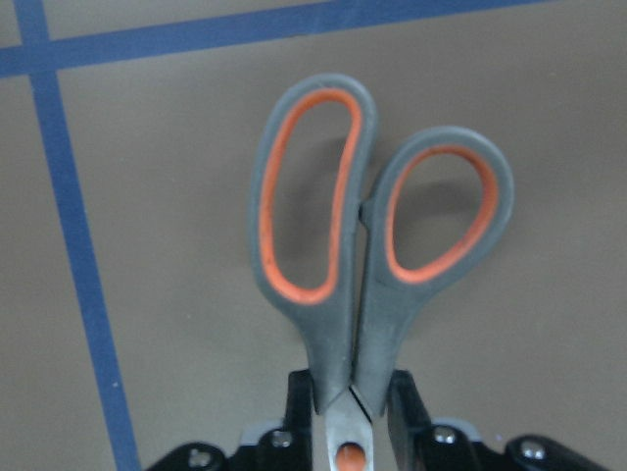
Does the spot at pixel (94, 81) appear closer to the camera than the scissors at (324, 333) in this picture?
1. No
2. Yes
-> 1. No
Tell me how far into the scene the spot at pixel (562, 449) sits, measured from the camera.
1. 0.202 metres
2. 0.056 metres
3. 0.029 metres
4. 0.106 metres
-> 4. 0.106 metres
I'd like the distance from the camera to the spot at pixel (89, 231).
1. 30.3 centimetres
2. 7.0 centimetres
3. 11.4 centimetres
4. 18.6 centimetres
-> 4. 18.6 centimetres
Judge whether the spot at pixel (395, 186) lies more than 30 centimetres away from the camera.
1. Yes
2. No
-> 2. No
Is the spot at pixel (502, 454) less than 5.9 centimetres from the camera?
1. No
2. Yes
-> 1. No
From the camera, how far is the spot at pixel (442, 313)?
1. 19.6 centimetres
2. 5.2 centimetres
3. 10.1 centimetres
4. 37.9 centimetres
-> 1. 19.6 centimetres
